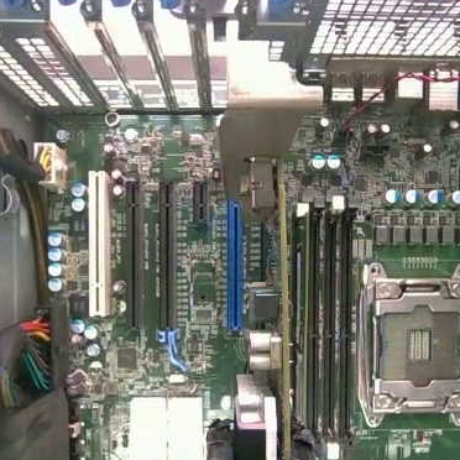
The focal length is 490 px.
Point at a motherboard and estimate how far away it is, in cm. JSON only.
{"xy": [424, 224], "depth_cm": 30.2}
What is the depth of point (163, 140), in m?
0.300
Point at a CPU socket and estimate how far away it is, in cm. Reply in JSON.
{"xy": [418, 338], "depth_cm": 30.3}
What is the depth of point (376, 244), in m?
0.302
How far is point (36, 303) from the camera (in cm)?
29.3
